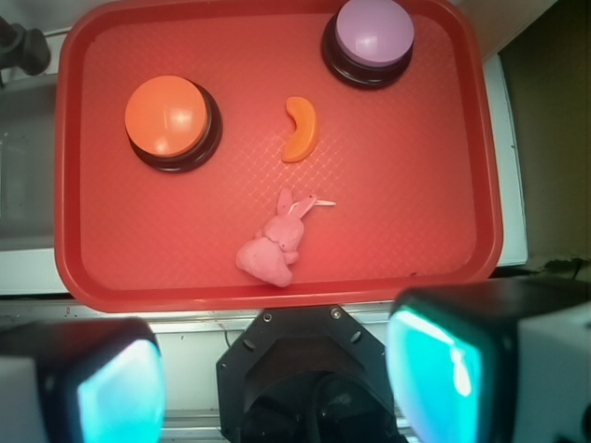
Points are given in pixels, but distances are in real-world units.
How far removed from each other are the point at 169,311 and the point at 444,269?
0.256 meters

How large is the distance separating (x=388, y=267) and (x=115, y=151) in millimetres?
280

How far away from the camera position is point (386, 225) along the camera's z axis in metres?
0.291

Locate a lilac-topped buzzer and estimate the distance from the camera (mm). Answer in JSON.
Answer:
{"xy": [373, 31], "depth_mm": 265}

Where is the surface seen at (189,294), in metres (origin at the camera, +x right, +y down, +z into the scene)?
(-0.094, 0.065, 0.268)

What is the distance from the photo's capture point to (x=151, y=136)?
246 mm

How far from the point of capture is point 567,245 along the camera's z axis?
26.5cm

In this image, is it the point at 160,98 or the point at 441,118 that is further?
the point at 441,118

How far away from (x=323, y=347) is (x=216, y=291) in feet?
0.344

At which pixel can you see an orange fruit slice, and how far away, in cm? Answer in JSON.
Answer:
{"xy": [302, 131], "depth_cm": 27.5}

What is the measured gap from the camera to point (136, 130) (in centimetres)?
24.6

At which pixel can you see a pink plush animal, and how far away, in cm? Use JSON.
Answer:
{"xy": [275, 246], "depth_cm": 25.2}

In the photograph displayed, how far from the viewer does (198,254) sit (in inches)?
10.91

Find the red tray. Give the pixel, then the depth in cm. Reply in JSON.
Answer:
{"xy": [415, 230], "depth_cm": 29.3}

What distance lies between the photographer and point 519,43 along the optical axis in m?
0.289

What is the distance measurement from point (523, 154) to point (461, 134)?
0.069 m

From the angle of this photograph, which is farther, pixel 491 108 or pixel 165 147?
pixel 491 108

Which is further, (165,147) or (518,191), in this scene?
(518,191)

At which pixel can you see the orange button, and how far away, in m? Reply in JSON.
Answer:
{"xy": [164, 116], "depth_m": 0.246}

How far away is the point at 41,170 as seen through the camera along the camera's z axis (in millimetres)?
283

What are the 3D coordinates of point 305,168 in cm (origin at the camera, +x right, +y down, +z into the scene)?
(1.0, -4.9, 28.8)

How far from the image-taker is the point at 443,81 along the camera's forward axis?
30.5cm
